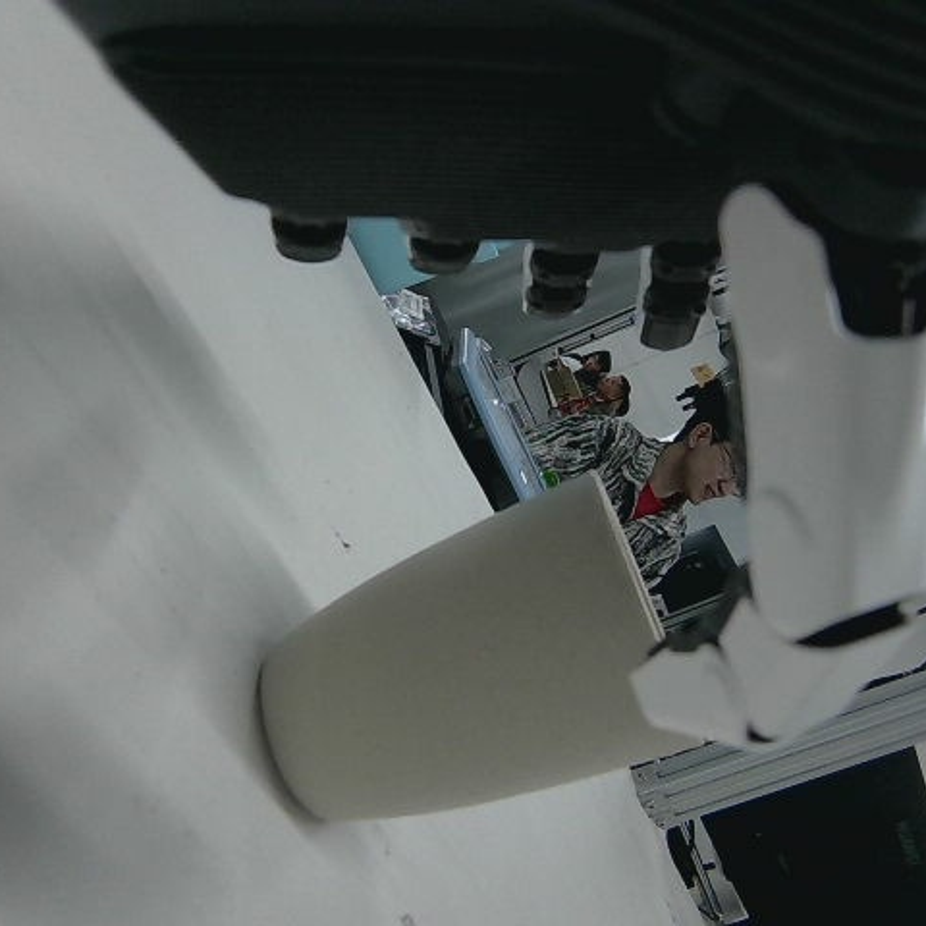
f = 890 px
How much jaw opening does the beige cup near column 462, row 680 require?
I'd say 61 mm.
